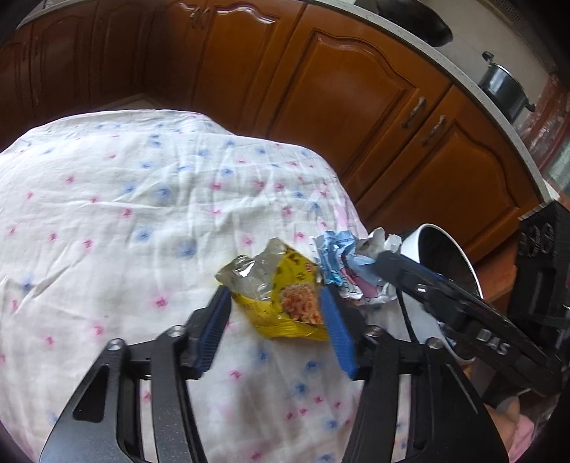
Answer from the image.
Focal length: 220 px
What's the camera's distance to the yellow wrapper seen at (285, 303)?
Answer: about 10.8 centimeters
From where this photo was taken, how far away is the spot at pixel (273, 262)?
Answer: about 11.5 centimeters
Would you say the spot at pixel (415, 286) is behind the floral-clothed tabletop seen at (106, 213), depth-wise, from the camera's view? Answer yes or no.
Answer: no
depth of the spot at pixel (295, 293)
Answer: about 11.0 centimeters
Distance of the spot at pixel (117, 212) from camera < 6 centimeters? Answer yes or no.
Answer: no
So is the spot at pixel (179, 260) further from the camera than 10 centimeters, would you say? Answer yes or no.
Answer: yes
